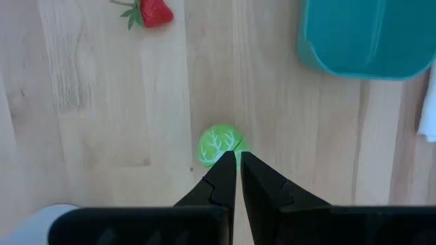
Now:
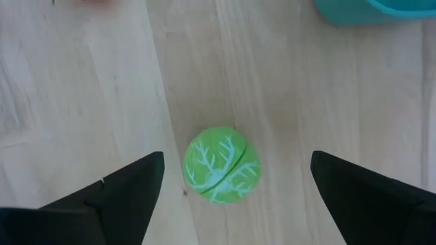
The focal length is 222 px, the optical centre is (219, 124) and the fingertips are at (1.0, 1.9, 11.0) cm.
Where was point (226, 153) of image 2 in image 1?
[228, 141]
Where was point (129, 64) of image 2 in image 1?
[167, 73]
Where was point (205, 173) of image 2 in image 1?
[213, 152]
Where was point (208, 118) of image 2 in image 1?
[216, 117]
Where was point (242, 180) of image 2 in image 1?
[236, 160]
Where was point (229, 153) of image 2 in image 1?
[230, 141]
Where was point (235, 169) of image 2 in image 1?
[233, 152]
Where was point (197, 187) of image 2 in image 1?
[206, 161]
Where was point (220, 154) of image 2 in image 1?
[225, 141]
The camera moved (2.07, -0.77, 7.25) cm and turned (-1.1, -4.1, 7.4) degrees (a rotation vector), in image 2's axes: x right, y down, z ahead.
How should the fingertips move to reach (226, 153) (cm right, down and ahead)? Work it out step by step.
Same point in image 1: (228, 141)
Lens distortion: small
Corrected for the turn = (228, 141) rotated by (1.1, 4.1, -7.4) degrees = (246, 134)
Parallax in x = 246 - 226 = 20 px
Pixels from centre = 246 - 219 = 27 px
Depth = (focal length · move right - pixels from centre · move ahead) / parallax = (222 · 2.07 - 27 · 7.25) / 20 = (459.54 - 195.75) / 20 = 263.79 / 20 = 13.2 cm
Right of the camera = (x - centre x) · depth / focal length = (226 - 219) · 13.2 / 222 = 0.4 cm
Down from the camera = (y - centre y) · depth / focal length = (153 - 124) · 13.2 / 222 = 1.7 cm
From the fingertips = (right, down, depth) - fingertips = (0.4, 1.7, 13.2) - (1.0, 1.9, 11.0) = (-0.6, -0.2, 2.2) cm
If I closed now, would that point be between the fingertips? no
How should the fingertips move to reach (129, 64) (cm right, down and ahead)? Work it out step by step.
Same point in image 1: (167, 73)
Lens distortion: small
Corrected for the turn = (167, 73) rotated by (1.1, 4.1, -7.4) degrees = (177, 75)
Parallax in x = 177 - 129 = 48 px
Pixels from centre = 177 - 219 = -42 px
Depth = (focal length · move right - pixels from centre · move ahead) / parallax = (222 · 2.07 - (-42) · 7.25) / 48 = (459.54 - (-304.5)) / 48 = 764.04 / 48 = 15.9 cm
Right of the camera = (x - centre x) · depth / focal length = (129 - 219) · 15.9 / 222 = -6.4 cm
Down from the camera = (y - centre y) · depth / focal length = (64 - 124) · 15.9 / 222 = -4.3 cm
From the fingertips = (right, down, depth) - fingertips = (-6.4, -4.3, 15.9) - (1.0, 1.9, 11.0) = (-7.4, -6.2, 4.9) cm
If I closed now, would that point be between the fingertips? no
